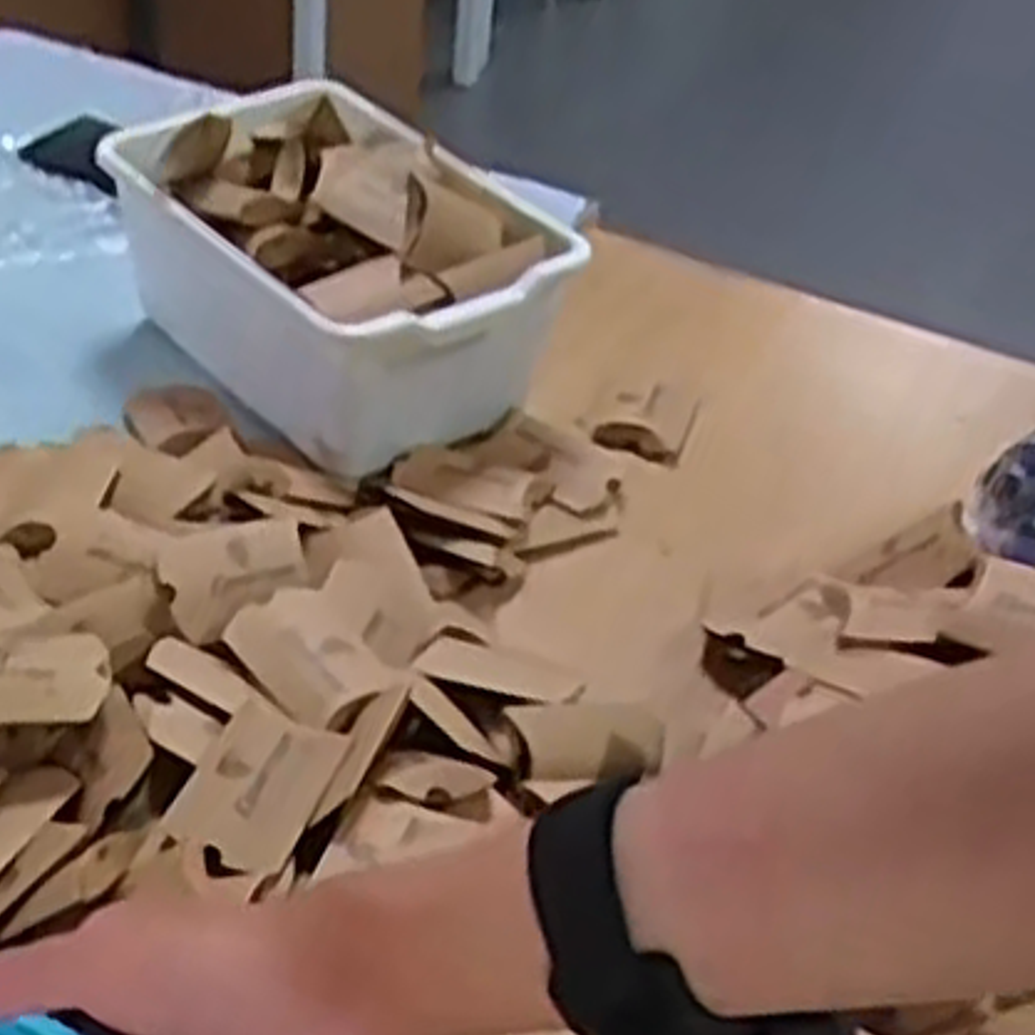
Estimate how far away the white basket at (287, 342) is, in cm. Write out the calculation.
Edge pixels: (110, 134), (523, 400)
Actual span ≈ 30.4 cm
Span in pixels = √((523 − 110)² + (400 − 134)²) = 491 px
Focal length ≈ 1560 px
Depth = focal length × actual span / span in pixels = 1560 × 30.4 / 491 = 96.6 cm
